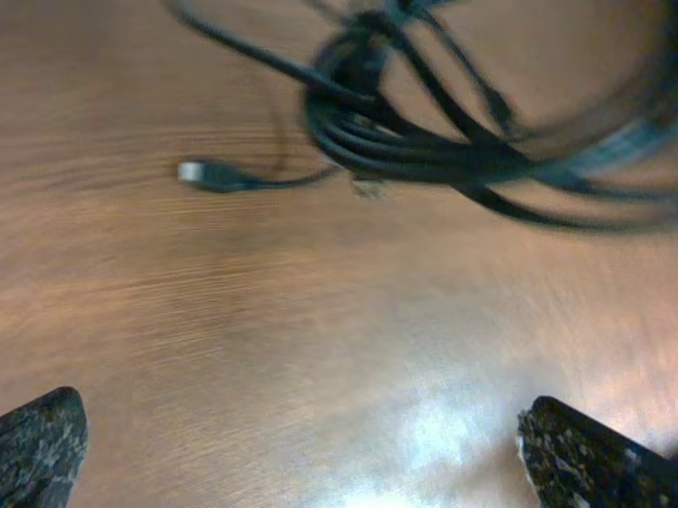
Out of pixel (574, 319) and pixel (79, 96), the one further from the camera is pixel (574, 319).
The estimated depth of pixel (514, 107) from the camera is forty-nine centimetres.
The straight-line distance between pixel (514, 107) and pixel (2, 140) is forty-six centimetres.
